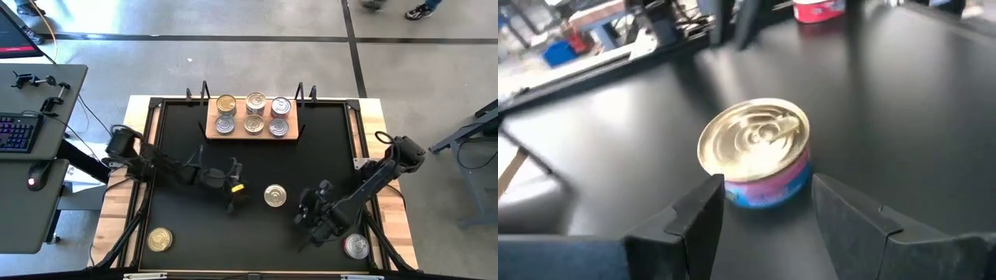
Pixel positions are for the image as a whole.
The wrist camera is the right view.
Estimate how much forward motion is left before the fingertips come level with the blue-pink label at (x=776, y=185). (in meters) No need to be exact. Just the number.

0.05

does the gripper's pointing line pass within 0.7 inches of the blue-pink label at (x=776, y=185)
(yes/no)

no

